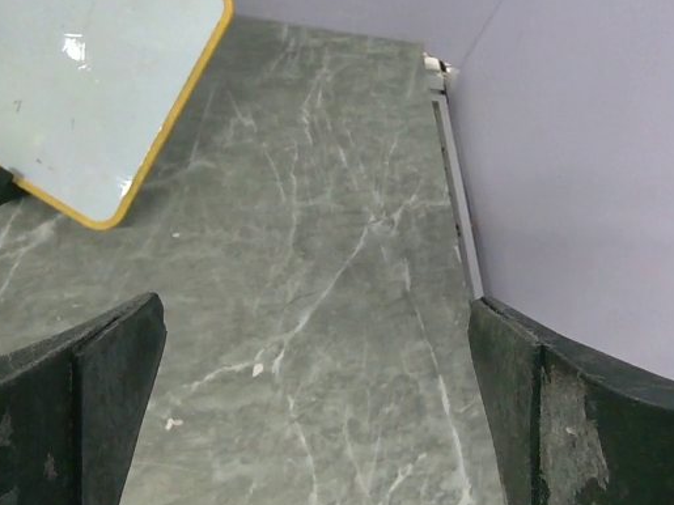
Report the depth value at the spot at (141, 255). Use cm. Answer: Close to 42.2 cm.
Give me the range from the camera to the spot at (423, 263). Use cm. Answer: Its depth is about 48.5 cm.
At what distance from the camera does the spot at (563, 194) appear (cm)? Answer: Depth: 43.0 cm.
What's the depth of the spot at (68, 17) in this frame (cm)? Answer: The spot at (68, 17) sits about 38.2 cm away.
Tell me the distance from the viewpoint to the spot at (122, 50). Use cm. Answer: It's roughly 38.3 cm from the lens.
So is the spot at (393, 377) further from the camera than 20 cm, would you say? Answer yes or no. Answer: yes
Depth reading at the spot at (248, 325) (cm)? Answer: 42.0 cm or so.
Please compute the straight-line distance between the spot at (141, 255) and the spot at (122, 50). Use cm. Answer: Around 16.0 cm.
